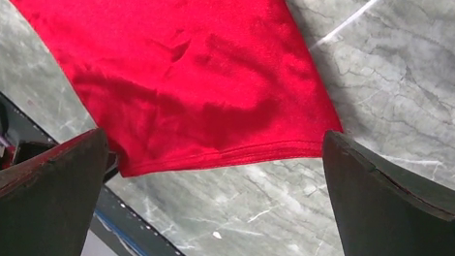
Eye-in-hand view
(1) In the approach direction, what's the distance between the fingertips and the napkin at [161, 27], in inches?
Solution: 4.5
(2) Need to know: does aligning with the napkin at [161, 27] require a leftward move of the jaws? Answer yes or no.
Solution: yes
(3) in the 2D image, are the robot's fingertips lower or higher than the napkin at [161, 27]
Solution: lower
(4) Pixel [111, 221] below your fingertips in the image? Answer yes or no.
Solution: yes
